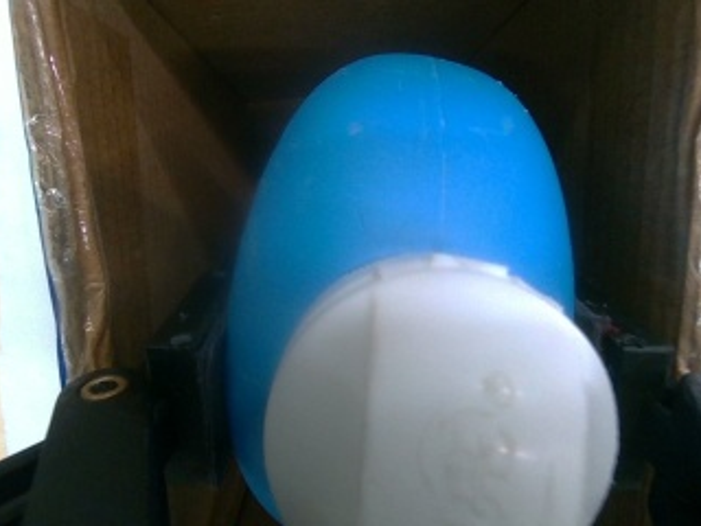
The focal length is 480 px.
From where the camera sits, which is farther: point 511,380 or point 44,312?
point 44,312

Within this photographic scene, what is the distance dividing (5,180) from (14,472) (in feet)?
0.693

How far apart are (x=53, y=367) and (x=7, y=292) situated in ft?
0.142

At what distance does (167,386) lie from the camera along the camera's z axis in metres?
0.070

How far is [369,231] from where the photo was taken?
0.070 metres

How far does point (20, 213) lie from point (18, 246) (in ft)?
0.053

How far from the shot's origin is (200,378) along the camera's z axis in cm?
7.0

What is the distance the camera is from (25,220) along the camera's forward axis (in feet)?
0.740

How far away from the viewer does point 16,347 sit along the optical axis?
23.0 centimetres

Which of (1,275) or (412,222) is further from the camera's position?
(1,275)

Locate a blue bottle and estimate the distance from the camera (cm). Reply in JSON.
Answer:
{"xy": [410, 176], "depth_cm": 7.1}

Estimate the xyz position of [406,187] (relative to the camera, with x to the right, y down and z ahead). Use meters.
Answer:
(0.008, -0.011, 0.071)

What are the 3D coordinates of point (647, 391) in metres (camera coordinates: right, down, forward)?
(0.046, 0.020, 0.075)

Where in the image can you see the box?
[82, 198]

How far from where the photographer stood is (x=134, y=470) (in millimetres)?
54

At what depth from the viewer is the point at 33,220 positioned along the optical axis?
0.226m

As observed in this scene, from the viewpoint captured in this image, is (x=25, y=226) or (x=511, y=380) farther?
(x=25, y=226)

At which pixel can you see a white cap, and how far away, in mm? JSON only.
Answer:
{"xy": [443, 406], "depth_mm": 54}

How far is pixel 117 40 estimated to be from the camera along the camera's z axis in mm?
74

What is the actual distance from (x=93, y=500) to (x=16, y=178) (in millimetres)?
230
